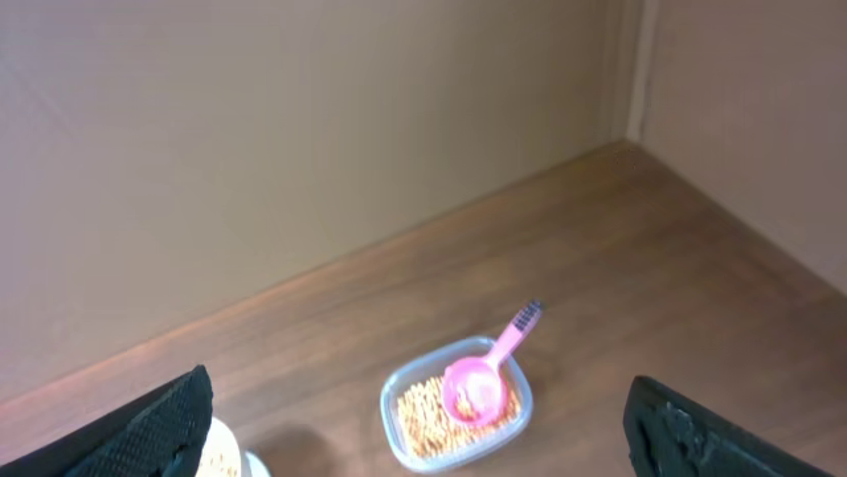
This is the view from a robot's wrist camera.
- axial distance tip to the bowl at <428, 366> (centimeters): 33
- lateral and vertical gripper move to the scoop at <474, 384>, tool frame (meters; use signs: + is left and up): (-0.06, -0.30)
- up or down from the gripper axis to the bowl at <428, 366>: down
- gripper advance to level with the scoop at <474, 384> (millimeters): 317
